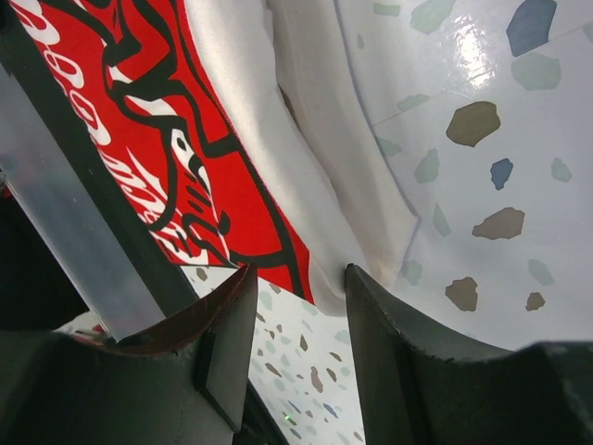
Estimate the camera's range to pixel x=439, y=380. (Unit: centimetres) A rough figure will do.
5 cm

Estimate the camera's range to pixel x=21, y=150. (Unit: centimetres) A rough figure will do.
53 cm

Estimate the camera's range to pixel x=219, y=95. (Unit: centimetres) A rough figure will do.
12 cm

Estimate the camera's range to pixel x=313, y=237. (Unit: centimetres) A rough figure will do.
14 cm

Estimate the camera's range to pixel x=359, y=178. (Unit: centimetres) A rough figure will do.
17 cm

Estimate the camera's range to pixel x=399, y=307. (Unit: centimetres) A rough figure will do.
10 cm

